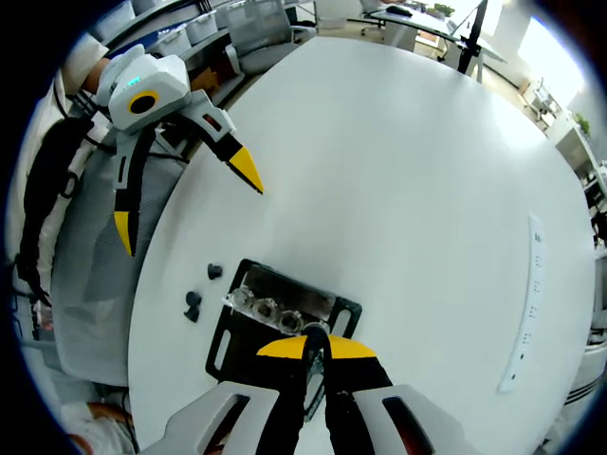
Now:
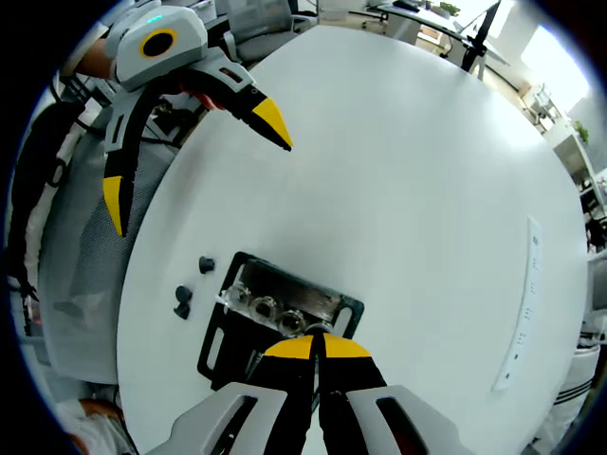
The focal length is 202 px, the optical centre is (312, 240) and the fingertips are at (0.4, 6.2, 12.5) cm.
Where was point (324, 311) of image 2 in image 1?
[321, 311]
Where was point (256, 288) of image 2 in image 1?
[259, 291]
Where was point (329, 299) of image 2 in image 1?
[325, 300]
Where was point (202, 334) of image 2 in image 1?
[210, 335]
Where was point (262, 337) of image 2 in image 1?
[266, 338]
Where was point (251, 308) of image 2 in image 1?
[254, 309]
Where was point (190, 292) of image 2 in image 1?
[199, 296]
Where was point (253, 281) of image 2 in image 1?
[257, 285]
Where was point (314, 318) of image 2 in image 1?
[312, 318]
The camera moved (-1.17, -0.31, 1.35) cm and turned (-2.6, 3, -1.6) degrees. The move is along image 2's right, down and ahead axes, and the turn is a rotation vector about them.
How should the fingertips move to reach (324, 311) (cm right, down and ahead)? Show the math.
In image 1: (321, 311)
Lens distortion: small
Without the rotation = (321, 311) rotated by (2.6, -3, 1.6) degrees = (309, 301)
Shift in x = 309 − 324 = -15 px
Pixels from centre = 309 − 312 = -3 px
Depth = (focal length × move right − pixels from centre × move ahead) ÷ shift = (202 × (-1.17) − (-3) × 1.35) ÷ (-15) = (-236.34 − (-4.05)) ÷ (-15) = -232.29 ÷ (-15) = 15.5 cm
Right of the camera ≈ 1.0 cm
Down from the camera ≈ 5.7 cm
From the fingertips = (right, down, depth) − fingertips = (1.0, 5.7, 15.5) − (0.4, 6.2, 12.5) = (0.6, -0.5, 3.0) cm
Between the fingers? no
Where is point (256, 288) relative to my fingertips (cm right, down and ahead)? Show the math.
In image 1: (259, 291)
Lens distortion: small
Without the rotation = (259, 291) rotated by (2.6, -3, 1.6) degrees = (247, 280)
Shift in x = 247 − 256 = -9 px, too small to triangulate
Depth ≈ 15.1 cm
Right of the camera ≈ -4.4 cm
Down from the camera ≈ 3.8 cm
From the fingertips = (right, down, depth) − fingertips = (-4.4, 3.8, 15.1) − (0.4, 6.2, 12.5) = (-4.8, -2.4, 2.6) cm
Between the fingers? no
